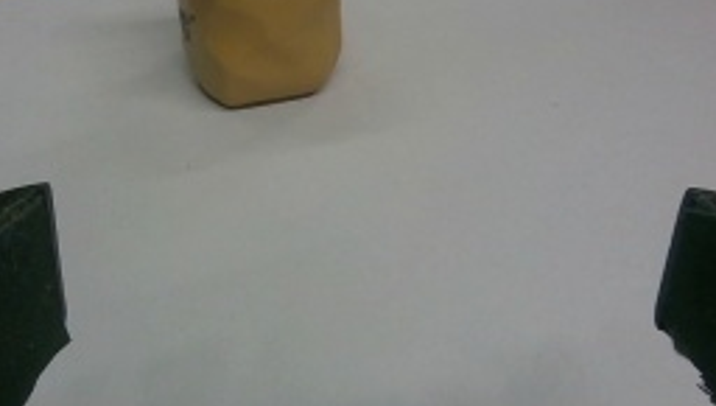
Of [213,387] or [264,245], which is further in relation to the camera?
[264,245]

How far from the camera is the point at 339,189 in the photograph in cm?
23.8

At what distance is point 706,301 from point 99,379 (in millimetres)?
153

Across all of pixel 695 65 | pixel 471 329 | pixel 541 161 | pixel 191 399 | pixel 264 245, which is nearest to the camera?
pixel 191 399

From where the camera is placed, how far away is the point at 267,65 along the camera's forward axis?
259 millimetres

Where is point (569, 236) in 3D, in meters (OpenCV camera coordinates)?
(0.075, 0.012, 0.227)

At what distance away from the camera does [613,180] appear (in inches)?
9.93

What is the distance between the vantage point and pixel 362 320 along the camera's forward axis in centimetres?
19.3

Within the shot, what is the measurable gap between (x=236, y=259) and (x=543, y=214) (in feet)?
0.379

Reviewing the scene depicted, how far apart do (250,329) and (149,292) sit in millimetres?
37

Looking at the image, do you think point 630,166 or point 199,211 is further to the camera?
point 630,166

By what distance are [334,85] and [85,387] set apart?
0.584ft

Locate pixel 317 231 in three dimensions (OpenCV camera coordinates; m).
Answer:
(-0.015, 0.010, 0.221)

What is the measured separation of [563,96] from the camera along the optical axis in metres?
0.295

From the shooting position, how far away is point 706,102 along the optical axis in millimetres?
299

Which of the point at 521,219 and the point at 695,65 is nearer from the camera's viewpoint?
the point at 521,219

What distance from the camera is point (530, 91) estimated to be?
0.298 meters

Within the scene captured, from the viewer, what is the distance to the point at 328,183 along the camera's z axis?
0.790ft

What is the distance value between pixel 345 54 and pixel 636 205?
6.12 inches

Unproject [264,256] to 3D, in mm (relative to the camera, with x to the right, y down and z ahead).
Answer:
(-33, 18, 210)

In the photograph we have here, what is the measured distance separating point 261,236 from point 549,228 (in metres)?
0.105

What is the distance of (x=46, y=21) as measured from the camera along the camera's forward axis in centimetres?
32.7

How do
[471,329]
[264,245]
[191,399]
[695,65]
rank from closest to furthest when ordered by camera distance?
[191,399] < [471,329] < [264,245] < [695,65]
